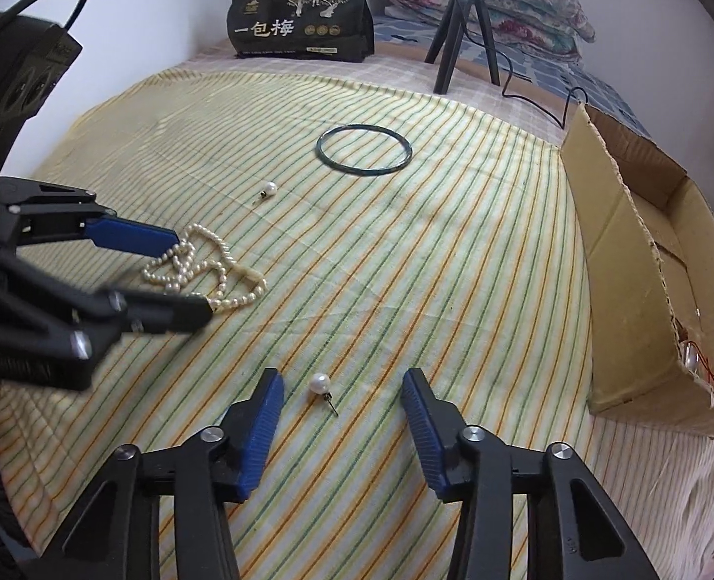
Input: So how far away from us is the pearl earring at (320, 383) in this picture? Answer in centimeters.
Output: 11.5
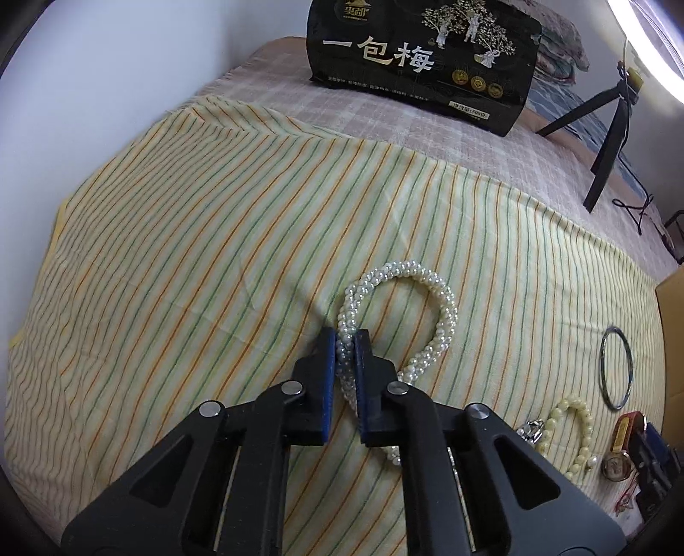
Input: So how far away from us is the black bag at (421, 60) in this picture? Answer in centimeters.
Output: 18.8
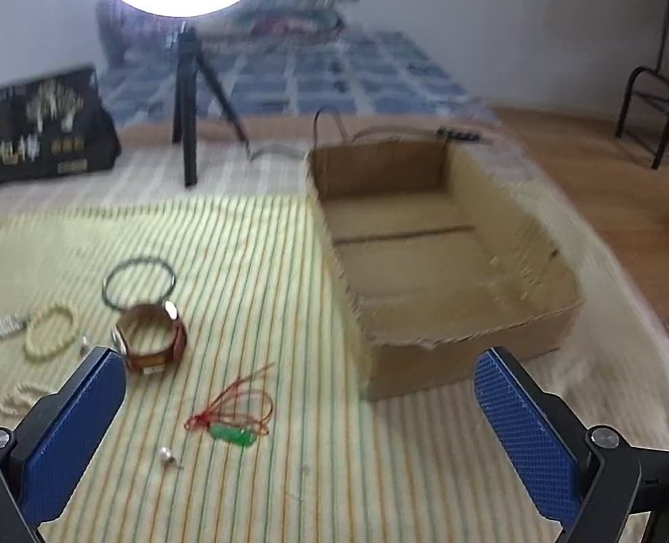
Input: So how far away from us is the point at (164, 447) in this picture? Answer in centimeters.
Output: 23.1
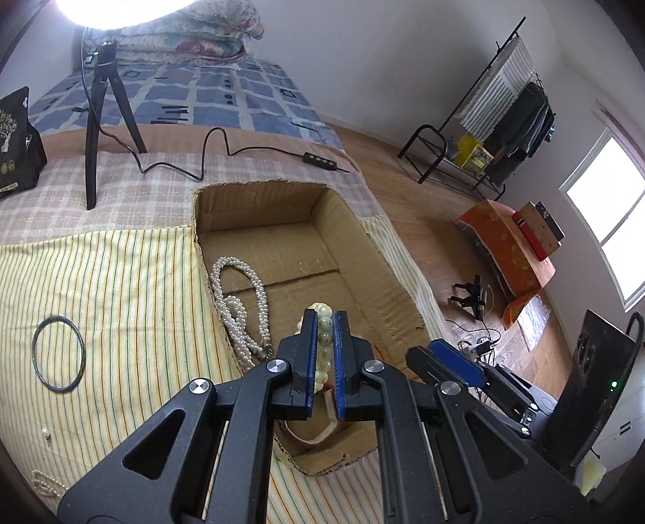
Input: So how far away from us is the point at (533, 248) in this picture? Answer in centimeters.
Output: 125.4
